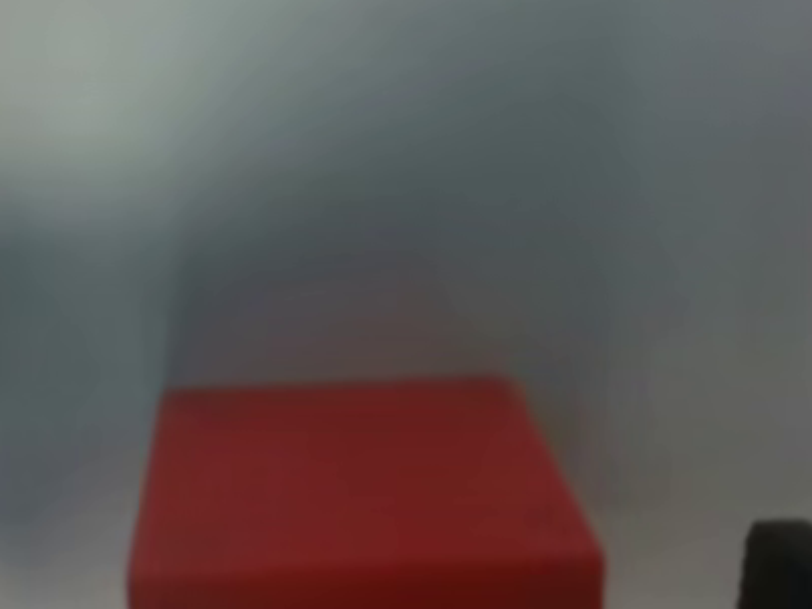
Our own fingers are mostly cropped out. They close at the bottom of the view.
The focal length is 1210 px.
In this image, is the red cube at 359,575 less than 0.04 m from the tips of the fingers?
yes

